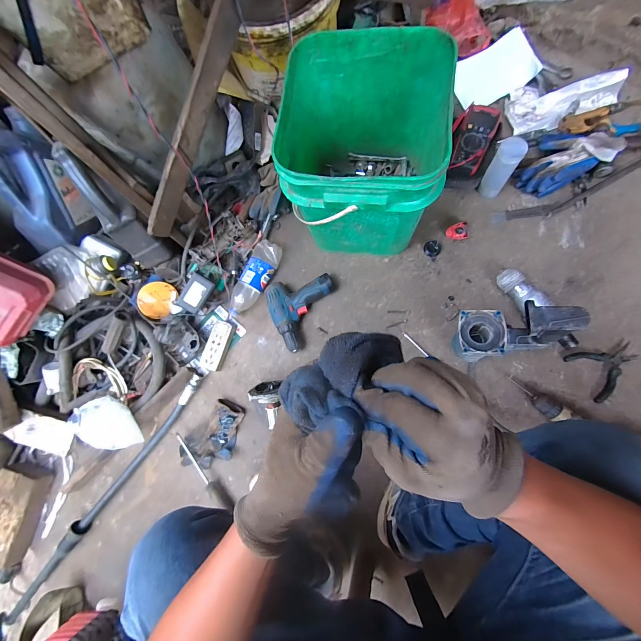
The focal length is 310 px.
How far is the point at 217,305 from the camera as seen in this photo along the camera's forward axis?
0.857 metres

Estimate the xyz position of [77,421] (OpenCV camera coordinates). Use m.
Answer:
(-0.598, 0.249, 0.755)

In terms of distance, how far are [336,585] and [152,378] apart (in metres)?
0.621

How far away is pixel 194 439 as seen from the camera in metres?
0.787

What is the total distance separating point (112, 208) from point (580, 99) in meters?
1.194

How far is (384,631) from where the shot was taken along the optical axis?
407mm

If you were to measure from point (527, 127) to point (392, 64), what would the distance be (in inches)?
18.03

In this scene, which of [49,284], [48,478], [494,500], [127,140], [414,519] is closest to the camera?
[494,500]

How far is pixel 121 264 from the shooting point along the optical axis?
2.603 feet

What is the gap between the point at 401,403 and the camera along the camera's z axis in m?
0.199

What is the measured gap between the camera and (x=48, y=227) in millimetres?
743

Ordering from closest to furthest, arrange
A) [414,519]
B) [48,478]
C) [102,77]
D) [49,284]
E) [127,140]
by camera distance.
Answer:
[414,519] < [102,77] < [127,140] < [49,284] < [48,478]

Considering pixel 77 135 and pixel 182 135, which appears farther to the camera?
pixel 182 135

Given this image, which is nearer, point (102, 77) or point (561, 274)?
point (102, 77)

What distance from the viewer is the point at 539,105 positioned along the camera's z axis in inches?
32.89

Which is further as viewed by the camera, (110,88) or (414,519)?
(110,88)

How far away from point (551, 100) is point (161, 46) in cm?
97.0

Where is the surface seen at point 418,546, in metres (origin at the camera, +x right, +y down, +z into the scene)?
(0.164, 0.379, 0.514)

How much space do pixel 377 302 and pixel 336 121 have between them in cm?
45.8

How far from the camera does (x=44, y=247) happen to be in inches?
30.09

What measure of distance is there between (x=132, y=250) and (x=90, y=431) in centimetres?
45.4

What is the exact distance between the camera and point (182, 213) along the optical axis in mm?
831

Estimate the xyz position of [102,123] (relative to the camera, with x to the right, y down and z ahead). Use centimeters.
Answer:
(-43.5, -39.4, 61.3)
